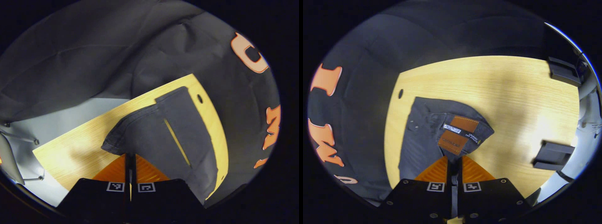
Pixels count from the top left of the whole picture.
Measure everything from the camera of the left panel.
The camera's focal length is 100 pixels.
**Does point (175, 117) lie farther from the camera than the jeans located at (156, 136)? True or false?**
true

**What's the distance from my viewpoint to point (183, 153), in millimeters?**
The depth of point (183, 153) is 273 mm.

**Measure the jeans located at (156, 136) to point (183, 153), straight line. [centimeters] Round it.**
The distance separating the jeans located at (156, 136) and point (183, 153) is roughly 12 cm.

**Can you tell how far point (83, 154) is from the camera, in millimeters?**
Point (83, 154) lies at roughly 151 mm from the camera.

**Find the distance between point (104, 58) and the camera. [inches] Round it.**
From the lens, point (104, 58) is about 19 in away.

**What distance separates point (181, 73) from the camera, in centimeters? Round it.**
The distance from the camera to point (181, 73) is 67 cm.

